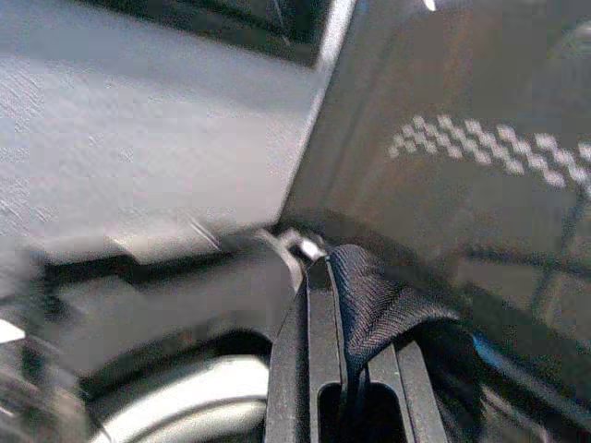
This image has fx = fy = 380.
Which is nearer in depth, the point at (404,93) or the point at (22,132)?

the point at (404,93)

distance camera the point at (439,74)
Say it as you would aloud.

two hundred fifty-nine millimetres

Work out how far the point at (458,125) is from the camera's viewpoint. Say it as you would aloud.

two hundred fifty-six millimetres

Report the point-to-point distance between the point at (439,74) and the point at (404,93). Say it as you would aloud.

twenty-seven millimetres

